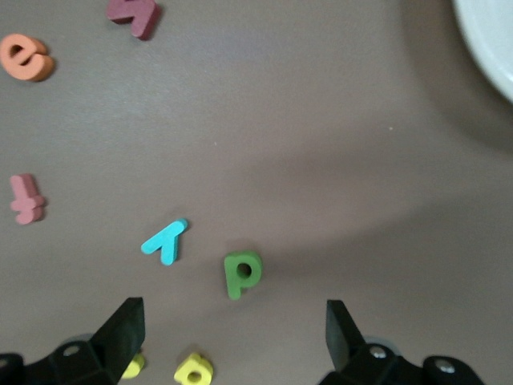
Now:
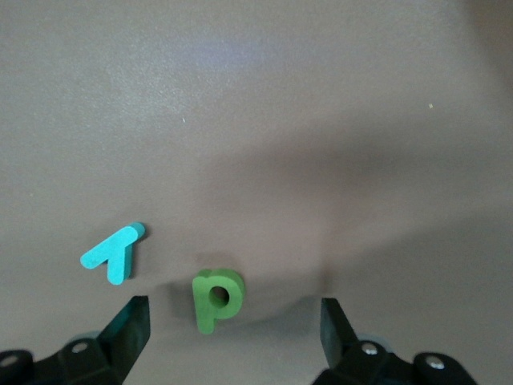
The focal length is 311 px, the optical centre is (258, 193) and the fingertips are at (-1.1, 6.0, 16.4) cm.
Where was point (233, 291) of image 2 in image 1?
[254, 266]
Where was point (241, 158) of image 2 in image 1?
[257, 168]
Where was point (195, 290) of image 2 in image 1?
[226, 267]
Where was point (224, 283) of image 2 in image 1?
[248, 260]
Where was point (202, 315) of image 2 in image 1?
[231, 285]
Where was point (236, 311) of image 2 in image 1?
[256, 281]
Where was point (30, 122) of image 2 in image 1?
[102, 148]
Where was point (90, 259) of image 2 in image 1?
[148, 247]
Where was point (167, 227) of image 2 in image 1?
[204, 221]
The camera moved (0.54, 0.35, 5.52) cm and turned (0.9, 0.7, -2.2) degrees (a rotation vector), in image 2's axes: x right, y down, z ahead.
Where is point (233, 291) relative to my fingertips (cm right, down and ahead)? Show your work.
In image 1: (254, 266)
Lens distortion: small
With the camera's turn undone = (254, 266) rotated by (-0.9, -0.7, 2.2) degrees = (247, 271)
Parallax in y = 271 - 291 = -20 px
Pixels from centre = 271 - 193 = 78 px
Depth = (focal length × move down - pixels from centre × move ahead) / parallax = (311 × 0.35 - 78 × 5.52) / (-20) = (108.85 - 430.56) / (-20) = -321.71 / (-20) = 16.1 cm
Right of the camera = (x - centre x) × depth / focal length = (233 - 258) × 16.1 / 311 = -1.3 cm
Down from the camera = (y - centre y) × depth / focal length = (291 - 193) × 16.1 / 311 = 5.1 cm
From the fingertips = (right, down, depth) - fingertips = (-1.3, 5.1, 16.1) - (-1.1, 6.0, 16.4) = (-0.2, -0.9, -0.3) cm
Between the fingers? yes
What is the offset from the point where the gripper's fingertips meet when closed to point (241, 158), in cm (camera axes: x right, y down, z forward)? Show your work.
In image 1: (257, 168)
Lens distortion: small
With the camera's turn undone = (257, 168) rotated by (-0.9, -0.7, 2.2) degrees = (254, 173)
Parallax in y = 173 - 158 = 15 px
Pixels from centre = 173 - 193 = -20 px
Depth = (focal length × move down - pixels from centre × move ahead) / parallax = (311 × 0.35 - (-20) × 5.52) / 15 = (108.85 - (-110.4)) / 15 = 219.25 / 15 = 14.6 cm
Right of the camera = (x - centre x) × depth / focal length = (241 - 258) × 14.6 / 311 = -0.8 cm
Down from the camera = (y - centre y) × depth / focal length = (158 - 193) × 14.6 / 311 = -1.6 cm
From the fingertips = (right, down, depth) - fingertips = (-0.8, -1.6, 14.6) - (-1.1, 6.0, 16.4) = (0.3, -7.6, -1.8) cm
Between the fingers? no
